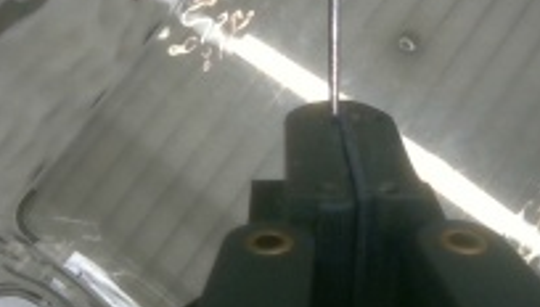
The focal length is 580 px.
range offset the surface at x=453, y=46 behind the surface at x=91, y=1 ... 30 millimeters.
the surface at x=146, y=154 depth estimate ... 197 millimeters.
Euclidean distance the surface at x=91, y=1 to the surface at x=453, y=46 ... 118 millimeters.
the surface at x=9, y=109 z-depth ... 161 millimeters.
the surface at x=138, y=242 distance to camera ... 192 millimeters.
